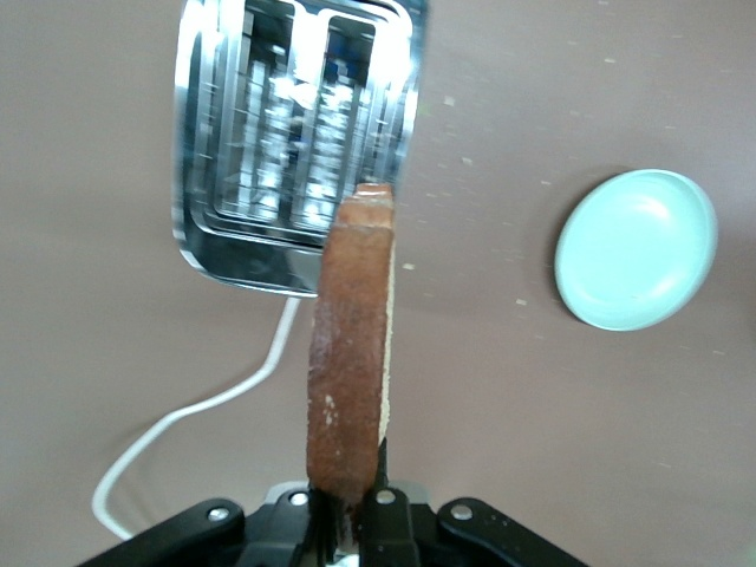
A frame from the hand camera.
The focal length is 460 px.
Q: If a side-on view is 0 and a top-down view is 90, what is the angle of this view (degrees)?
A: ~71°.
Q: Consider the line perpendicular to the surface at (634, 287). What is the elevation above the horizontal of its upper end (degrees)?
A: ~89°.
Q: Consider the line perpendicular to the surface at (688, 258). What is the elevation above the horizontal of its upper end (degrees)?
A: ~64°.
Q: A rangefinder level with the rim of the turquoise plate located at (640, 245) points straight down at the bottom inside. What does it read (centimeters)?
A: ~1.5 centimeters.
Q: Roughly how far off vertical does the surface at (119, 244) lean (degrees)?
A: ~90°.
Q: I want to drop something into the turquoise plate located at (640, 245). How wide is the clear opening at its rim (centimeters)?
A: ~18.8 centimeters.
